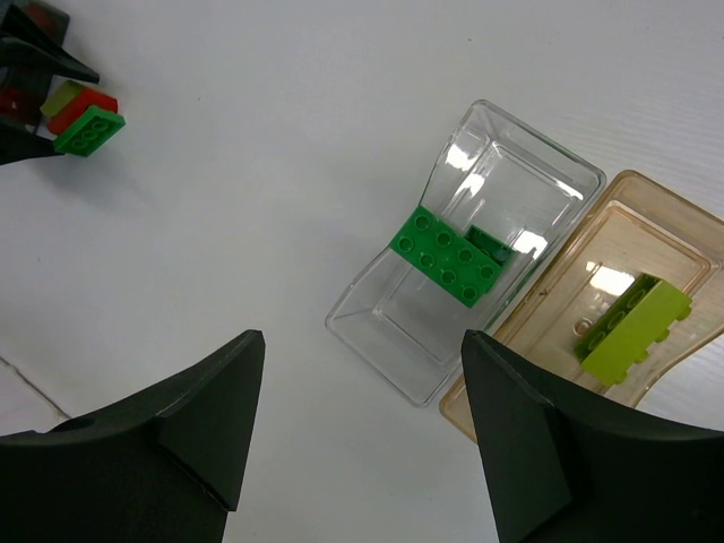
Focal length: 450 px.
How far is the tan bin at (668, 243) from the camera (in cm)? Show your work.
True span ≈ 9.4 cm
Edges: (564, 245), (698, 349)
Span in the image = √((698 − 564)² + (349 − 245)²) = 170 px
Depth = focal length × true span / span in the image = 450 × 9.4 / 170 = 24.9 cm
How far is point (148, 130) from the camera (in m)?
0.41
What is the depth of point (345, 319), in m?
0.34
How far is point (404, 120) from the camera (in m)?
0.32
